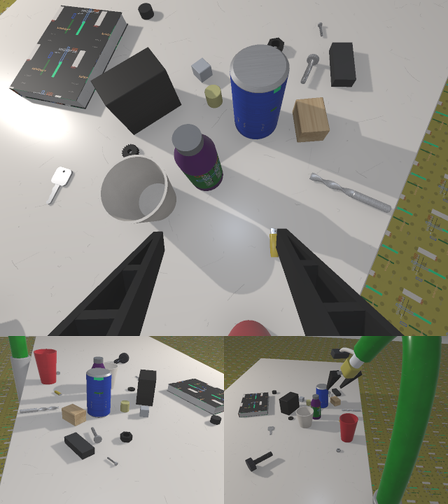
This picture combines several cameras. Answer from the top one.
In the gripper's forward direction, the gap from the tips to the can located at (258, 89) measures 15.6 centimeters.
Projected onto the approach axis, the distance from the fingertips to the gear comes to 25.8 centimeters.
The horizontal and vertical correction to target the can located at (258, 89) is 4.2 centimeters right and 7.6 centimeters up.
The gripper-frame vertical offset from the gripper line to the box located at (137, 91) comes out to 7.4 centimeters up.
